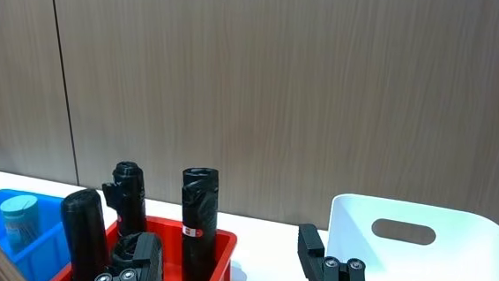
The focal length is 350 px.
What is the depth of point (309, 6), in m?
0.501
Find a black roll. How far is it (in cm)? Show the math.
Position in the image: (200, 187)
Edges: (182, 231), (215, 231)
Span in pixels = 215 - 182 = 33 px
Real span ≈ 4.1 cm
Depth = focal length × real span / span in pixels = 350 × 4.1 / 33 = 43.5 cm
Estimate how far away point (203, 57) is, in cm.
57.4
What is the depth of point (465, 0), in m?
0.440
